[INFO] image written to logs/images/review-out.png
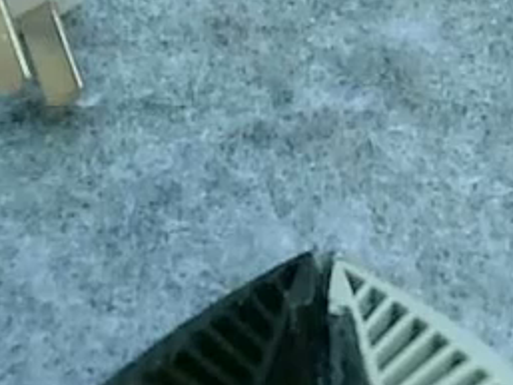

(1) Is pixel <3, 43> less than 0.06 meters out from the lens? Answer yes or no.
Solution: No.
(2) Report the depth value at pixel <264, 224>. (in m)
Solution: 0.133
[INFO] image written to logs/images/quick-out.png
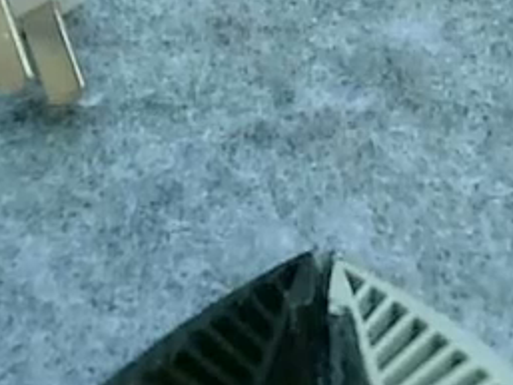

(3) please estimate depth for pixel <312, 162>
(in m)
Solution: 0.141
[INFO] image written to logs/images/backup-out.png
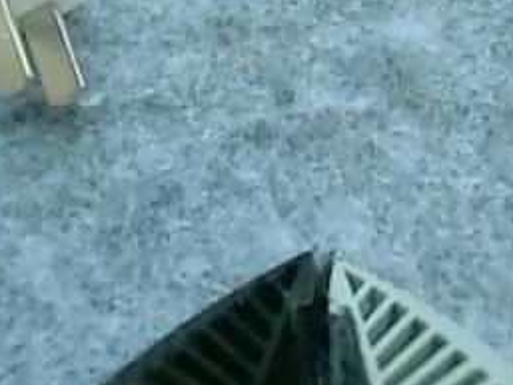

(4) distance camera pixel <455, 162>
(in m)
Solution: 0.129
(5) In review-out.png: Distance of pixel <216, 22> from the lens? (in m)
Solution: 0.135
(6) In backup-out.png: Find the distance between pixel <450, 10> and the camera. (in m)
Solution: 0.131
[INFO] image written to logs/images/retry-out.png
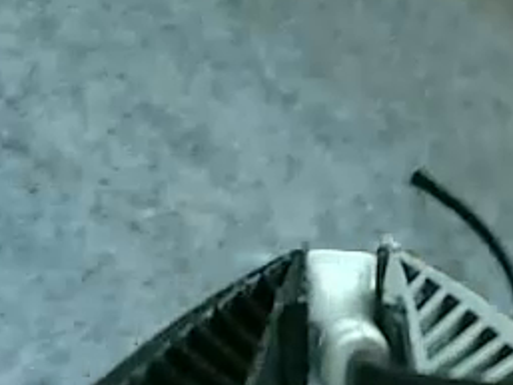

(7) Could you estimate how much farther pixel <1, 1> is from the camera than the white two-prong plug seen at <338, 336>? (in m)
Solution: 0.109
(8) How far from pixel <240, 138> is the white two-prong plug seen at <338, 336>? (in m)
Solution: 0.148
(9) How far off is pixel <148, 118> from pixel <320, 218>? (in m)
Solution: 0.061
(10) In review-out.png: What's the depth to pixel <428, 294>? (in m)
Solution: 0.129
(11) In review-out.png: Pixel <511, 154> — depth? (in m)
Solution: 0.129
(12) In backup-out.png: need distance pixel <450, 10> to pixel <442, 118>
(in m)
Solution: 0.016
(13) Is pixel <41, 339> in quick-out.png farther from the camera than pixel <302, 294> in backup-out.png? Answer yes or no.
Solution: Yes.
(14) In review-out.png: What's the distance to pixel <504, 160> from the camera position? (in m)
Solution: 0.129
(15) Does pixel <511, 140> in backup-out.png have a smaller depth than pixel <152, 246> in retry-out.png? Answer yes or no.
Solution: Yes.
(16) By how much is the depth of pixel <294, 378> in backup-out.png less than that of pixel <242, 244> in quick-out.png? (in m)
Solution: 0.026
